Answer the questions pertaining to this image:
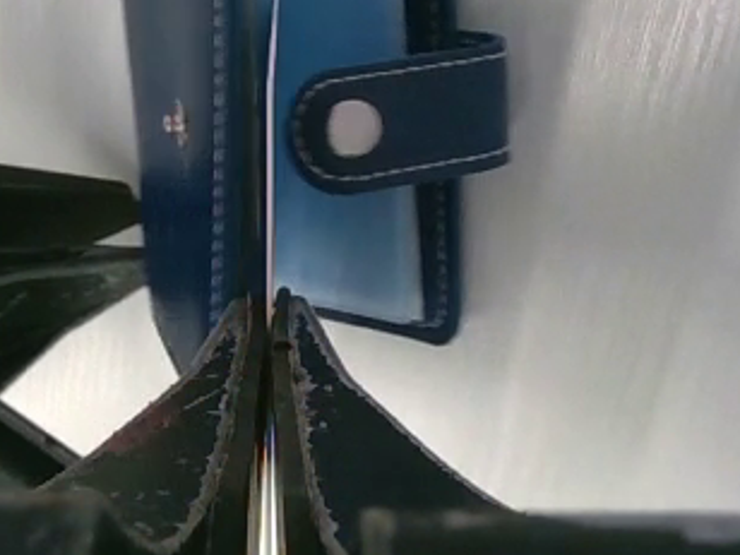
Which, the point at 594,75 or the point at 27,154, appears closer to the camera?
the point at 594,75

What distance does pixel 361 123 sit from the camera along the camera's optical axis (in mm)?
143

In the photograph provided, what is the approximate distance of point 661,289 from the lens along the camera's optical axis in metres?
0.168

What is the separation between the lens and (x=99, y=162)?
238 millimetres

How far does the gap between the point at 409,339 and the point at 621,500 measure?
51 mm

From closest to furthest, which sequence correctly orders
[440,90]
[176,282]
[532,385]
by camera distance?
[440,90] < [176,282] < [532,385]

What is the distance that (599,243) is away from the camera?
17.2cm

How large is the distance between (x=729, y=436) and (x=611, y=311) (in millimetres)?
28

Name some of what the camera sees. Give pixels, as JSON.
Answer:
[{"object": "thin card", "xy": [270, 145]}]

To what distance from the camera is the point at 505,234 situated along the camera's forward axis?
0.594 ft

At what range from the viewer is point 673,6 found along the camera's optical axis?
5.98 inches

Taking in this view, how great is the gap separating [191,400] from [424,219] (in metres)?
0.085

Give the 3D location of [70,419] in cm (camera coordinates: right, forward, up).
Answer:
(-8.9, 27.9, -4.2)

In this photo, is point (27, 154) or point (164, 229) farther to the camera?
point (27, 154)

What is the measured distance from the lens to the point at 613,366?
0.177m

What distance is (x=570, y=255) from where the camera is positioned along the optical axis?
0.175 m

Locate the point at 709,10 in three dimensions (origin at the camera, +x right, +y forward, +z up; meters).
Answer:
(0.053, 0.149, 0.042)

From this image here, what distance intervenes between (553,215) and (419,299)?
0.098ft
